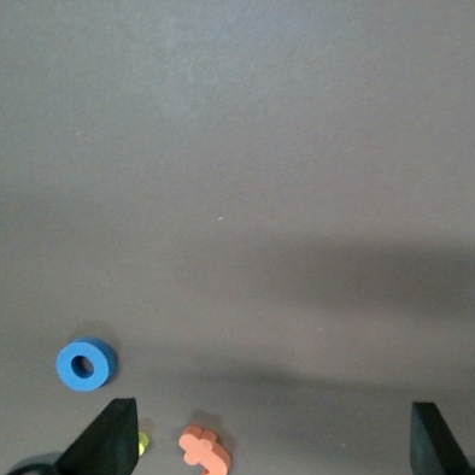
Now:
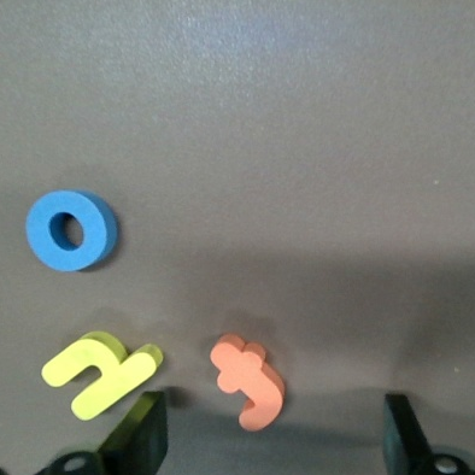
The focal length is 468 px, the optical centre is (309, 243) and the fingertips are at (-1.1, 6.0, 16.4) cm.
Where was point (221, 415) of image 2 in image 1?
out of view
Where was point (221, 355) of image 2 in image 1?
[185, 441]
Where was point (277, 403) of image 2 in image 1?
[224, 470]
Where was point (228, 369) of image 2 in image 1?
[190, 450]
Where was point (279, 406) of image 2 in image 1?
[225, 472]
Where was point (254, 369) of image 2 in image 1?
[208, 450]
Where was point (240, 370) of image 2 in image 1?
[198, 451]
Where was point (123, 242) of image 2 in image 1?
[120, 368]
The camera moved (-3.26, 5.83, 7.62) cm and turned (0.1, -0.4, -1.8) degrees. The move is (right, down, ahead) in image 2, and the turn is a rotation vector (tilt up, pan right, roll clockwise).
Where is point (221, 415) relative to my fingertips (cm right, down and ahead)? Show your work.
Same point in image 1: out of view, so can't triangulate
Depth ~ 15.6 cm
Right of the camera = (x - centre x) * depth / focal length = (221 - 309) * 15.6 / 468 = -2.9 cm
Down from the camera = (y - centre y) * depth / focal length = (415 - 243) * 15.6 / 468 = 5.7 cm
From the fingertips = (right, down, depth) - fingertips = (-2.9, 5.7, 15.6) - (-1.1, 6.0, 16.4) = (-1.8, -0.3, -0.8) cm
Between the fingers? yes
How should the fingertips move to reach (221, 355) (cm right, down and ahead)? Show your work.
Same point in image 1: (185, 441)
Lens distortion: small
Without the rotation = (185, 441) rotated by (-0.1, 0.4, 1.8) degrees = (182, 438)
Disparity in y = 438 - 355 = 83 px
Pixels from centre = 438 - 243 = 195 px
Depth = (focal length * move down - pixels from centre * move ahead) / disparity = (468 * 5.83 - 195 * 7.62) / 83 = (2728.44 - 1485.9) / 83 = 1242.54 / 83 = 15.0 cm
Right of the camera = (x - centre x) * depth / focal length = (221 - 309) * 15.0 / 468 = -2.8 cm
Down from the camera = (y - centre y) * depth / focal length = (355 - 243) * 15.0 / 468 = 3.6 cm
From the fingertips = (right, down, depth) - fingertips = (-2.8, 3.6, 15.0) - (-1.1, 6.0, 16.4) = (-1.7, -2.4, -1.4) cm
Between the fingers? no
